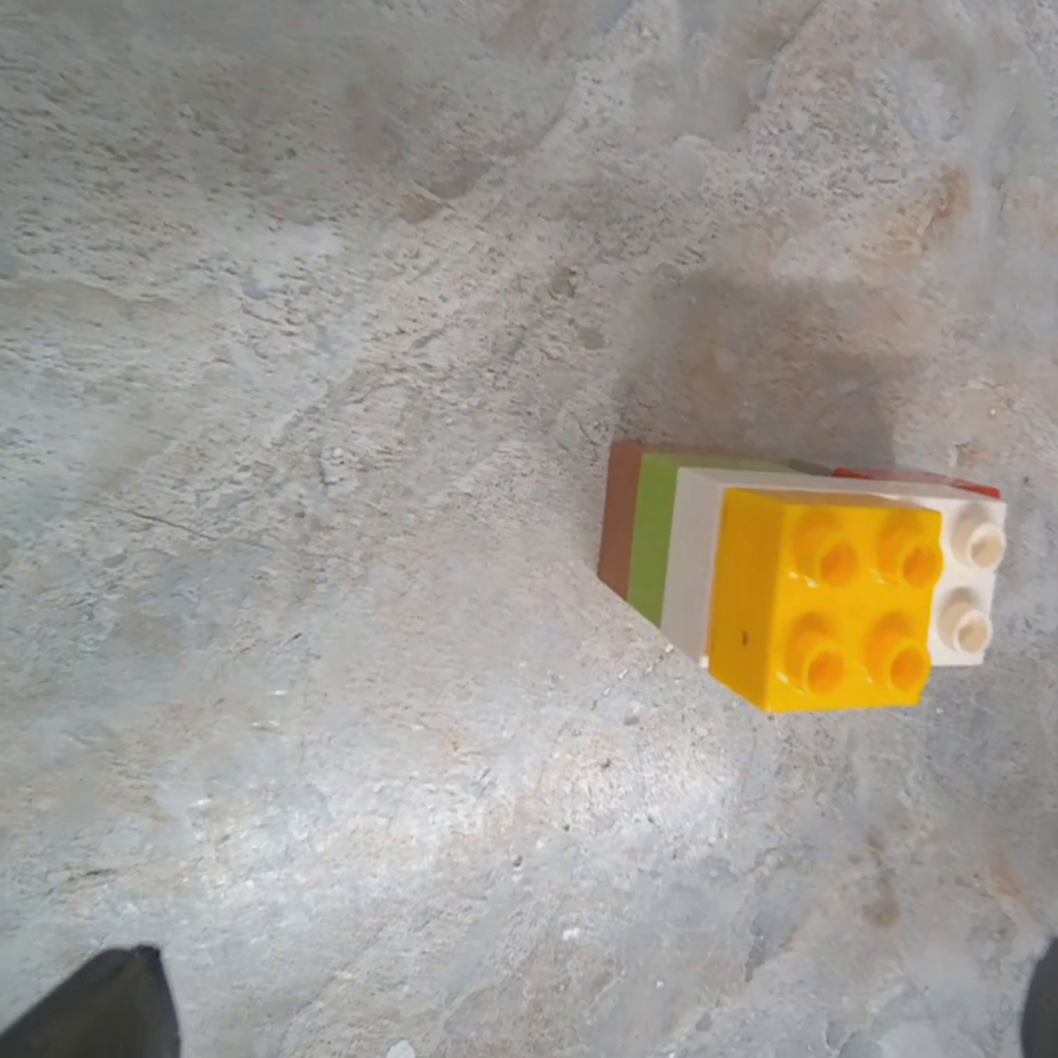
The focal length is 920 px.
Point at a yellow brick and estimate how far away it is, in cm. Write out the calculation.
Location: (826, 571)
Opposite edges: (712, 595), (928, 616)
Apparent span = √((928 - 712)² + (616 - 595)²) = 217 px
Physical span ≈ 3.5 cm
Depth = focal length × physical span / apparent span = 920 × 3.5 / 217 = 14.8 cm
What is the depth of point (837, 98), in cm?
21.4
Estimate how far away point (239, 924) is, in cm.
19.9
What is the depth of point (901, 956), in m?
0.261
